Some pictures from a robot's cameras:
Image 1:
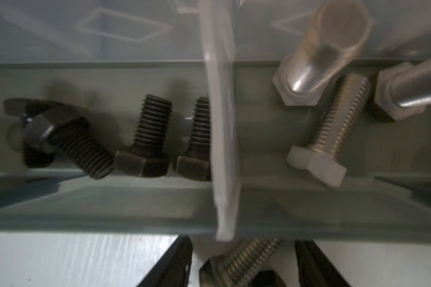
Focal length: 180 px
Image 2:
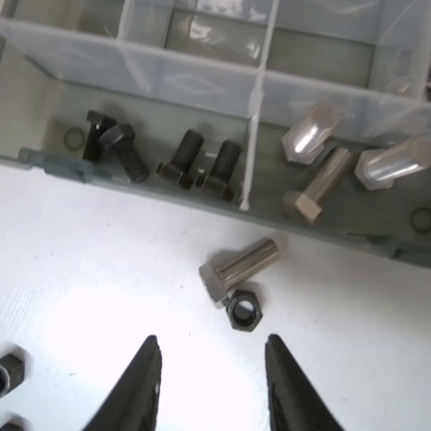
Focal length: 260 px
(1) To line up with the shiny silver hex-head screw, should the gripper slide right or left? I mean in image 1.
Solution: right
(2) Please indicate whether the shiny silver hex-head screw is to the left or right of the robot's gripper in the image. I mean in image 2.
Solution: right
